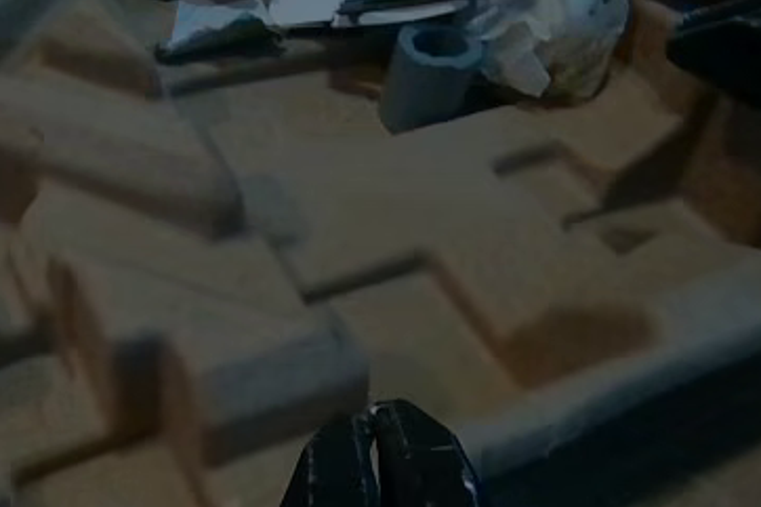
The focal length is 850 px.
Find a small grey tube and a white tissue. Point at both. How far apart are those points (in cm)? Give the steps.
Small grey tube: pixel (436, 59), depth ≈ 26.7 cm
White tissue: pixel (553, 38), depth ≈ 27.2 cm
Gap across the image ≈ 3.9 cm
Depth gap = 27.2 - 26.7 = 0.5 cm
Total distance = √(gap across the image² + depth gap²) = √(3.9² + 0.5²) = 3.9 cm
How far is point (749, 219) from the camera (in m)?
0.259
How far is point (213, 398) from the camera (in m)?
0.173
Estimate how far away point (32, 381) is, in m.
0.200
